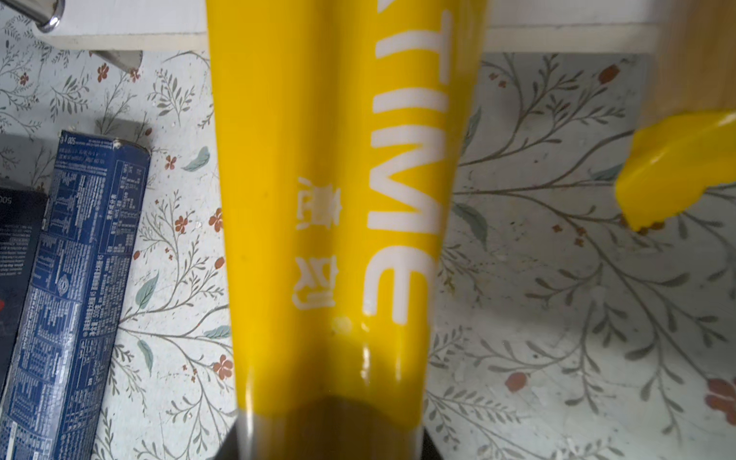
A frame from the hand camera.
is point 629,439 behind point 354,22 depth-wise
Yes
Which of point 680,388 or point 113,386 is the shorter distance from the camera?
Point 680,388
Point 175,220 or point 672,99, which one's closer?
Point 672,99
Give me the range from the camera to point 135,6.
Roughly 18 centimetres
